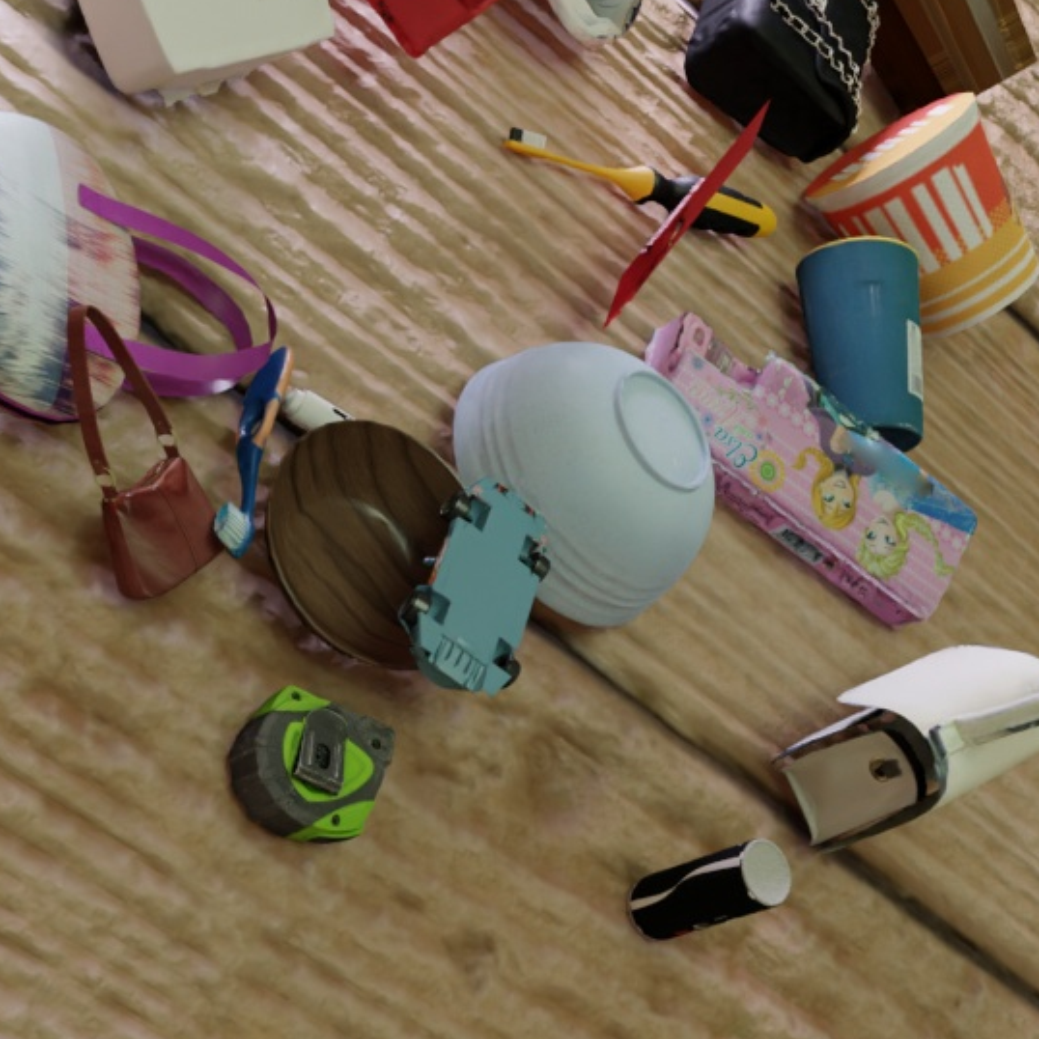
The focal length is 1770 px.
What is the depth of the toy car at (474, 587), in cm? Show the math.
Edges: (502, 484), (445, 688)
Physical size across the view: about 9.5 cm
Size in pixels = sqrt((502 - 445)^2 + (688 - 484)^2) = 212 px
Depth = focal length * physical size / size in pixels = 1770 * 9.5 / 212 = 79.3 cm
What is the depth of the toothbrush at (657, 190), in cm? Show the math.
Edges: (503, 144), (775, 228)
Physical size across the view: about 16.9 cm
Size in pixels = sqrt((775 - 503)^2 + (228 - 144)^2) = 285 px
Depth = focal length * physical size / size in pixels = 1770 * 16.9 / 285 = 105.0 cm
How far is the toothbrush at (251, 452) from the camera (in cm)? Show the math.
Edges: (275, 347), (228, 552)
Physical size across the view: about 9.3 cm
Size in pixels = sqrt((275 - 228)^2 + (552 - 347)^2) = 210 px
Depth = focal length * physical size / size in pixels = 1770 * 9.3 / 210 = 78.4 cm
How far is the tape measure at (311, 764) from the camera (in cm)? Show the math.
Edges: (230, 745), (375, 804)
Physical size across the view: about 6.5 cm
Size in pixels = sqrt((375 - 230)^2 + (804 - 745)^2) = 157 px
Depth = focal length * physical size / size in pixels = 1770 * 6.5 / 157 = 73.3 cm
